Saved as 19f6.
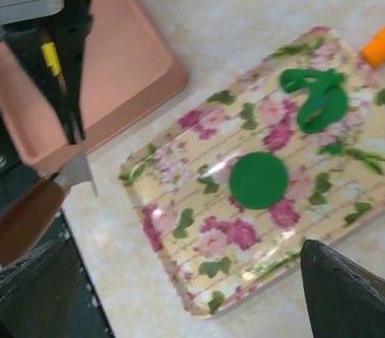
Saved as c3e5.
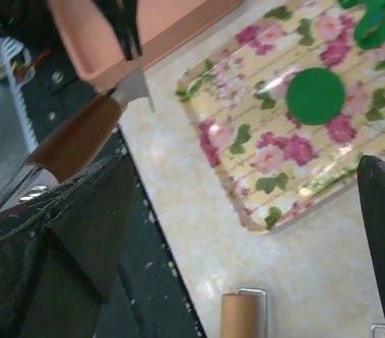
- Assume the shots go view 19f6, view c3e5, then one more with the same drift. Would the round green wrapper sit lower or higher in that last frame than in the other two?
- higher
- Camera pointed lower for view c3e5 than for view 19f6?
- yes
